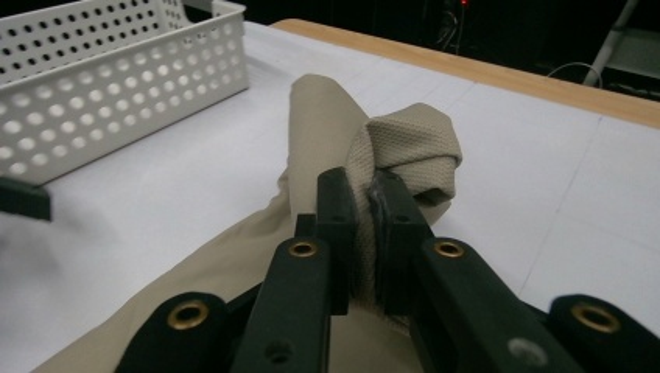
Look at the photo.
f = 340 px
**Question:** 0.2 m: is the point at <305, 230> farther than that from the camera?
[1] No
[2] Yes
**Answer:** [1] No

